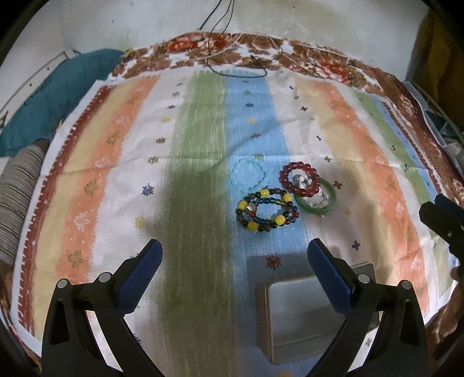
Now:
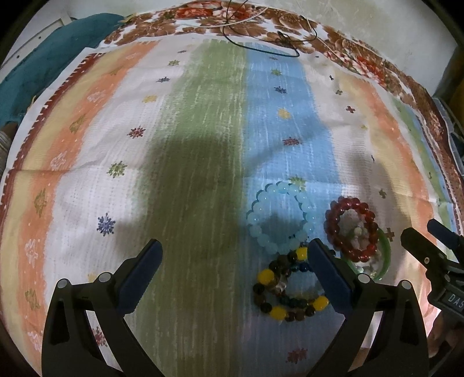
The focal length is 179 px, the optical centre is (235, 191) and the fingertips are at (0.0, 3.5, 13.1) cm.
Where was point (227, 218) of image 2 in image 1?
[218, 178]
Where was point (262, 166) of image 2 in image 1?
[237, 150]
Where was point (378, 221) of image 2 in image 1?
[322, 175]
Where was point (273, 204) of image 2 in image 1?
[244, 169]
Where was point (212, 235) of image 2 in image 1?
[211, 187]
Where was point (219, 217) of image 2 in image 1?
[214, 178]
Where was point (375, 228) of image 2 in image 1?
[317, 177]
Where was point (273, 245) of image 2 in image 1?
[245, 189]
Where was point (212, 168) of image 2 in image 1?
[208, 155]
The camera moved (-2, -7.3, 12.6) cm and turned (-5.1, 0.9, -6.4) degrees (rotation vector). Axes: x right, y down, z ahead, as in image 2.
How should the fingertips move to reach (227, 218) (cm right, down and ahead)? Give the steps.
Match in image 1: (218, 178)
Lens distortion: small
Corrected for the turn = (218, 178) rotated by (5.1, -0.9, 6.4) degrees = (217, 160)
Parallax in y = 160 - 218 = -58 px
Pixels from centre = 160 - 191 = -31 px
Depth = (focal length * move down - pixels from centre * move ahead) / parallax = (179 * (-7.3) - (-31) * 12.6) / (-58) = (-1306.7 - (-390.6)) / (-58) = -916.1 / (-58) = 15.8 cm
Right of the camera = (x - centre x) * depth / focal length = (227 - 235) * 15.8 / 179 = -0.7 cm
Down from the camera = (y - centre y) * depth / focal length = (218 - 191) * 15.8 / 179 = 2.4 cm
Offset = (right, down, depth) - fingertips = (-0.7, 2.4, 15.8) - (0.0, 3.5, 13.1) = (-0.7, -1.1, 2.7) cm
Between the fingers? no
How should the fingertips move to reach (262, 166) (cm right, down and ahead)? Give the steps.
Match in image 1: (237, 150)
Lens distortion: small
Corrected for the turn = (237, 150) rotated by (5.1, -0.9, 6.4) degrees = (240, 133)
Parallax in y = 133 - 166 = -33 px
Pixels from centre = 133 - 191 = -58 px
Depth = (focal length * move down - pixels from centre * move ahead) / parallax = (179 * (-7.3) - (-58) * 12.6) / (-33) = (-1306.7 - (-730.8)) / (-33) = -575.9 / (-33) = 17.5 cm
Right of the camera = (x - centre x) * depth / focal length = (262 - 235) * 17.5 / 179 = 2.6 cm
Down from the camera = (y - centre y) * depth / focal length = (166 - 191) * 17.5 / 179 = -2.4 cm
Offset = (right, down, depth) - fingertips = (2.6, -2.4, 17.5) - (0.0, 3.5, 13.1) = (2.6, -5.9, 4.4) cm
Between the fingers? no
